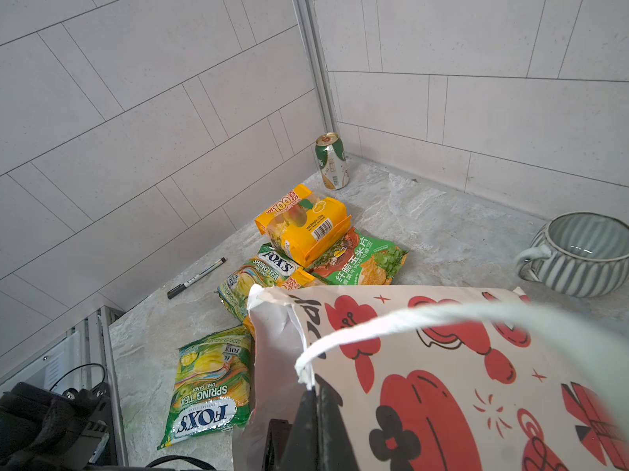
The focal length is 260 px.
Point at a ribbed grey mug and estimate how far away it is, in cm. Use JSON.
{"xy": [573, 239], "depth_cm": 37.5}
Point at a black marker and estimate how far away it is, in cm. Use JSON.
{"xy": [182, 287], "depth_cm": 58.8}
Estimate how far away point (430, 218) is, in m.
0.523
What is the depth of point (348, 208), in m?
0.611
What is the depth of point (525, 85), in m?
0.389
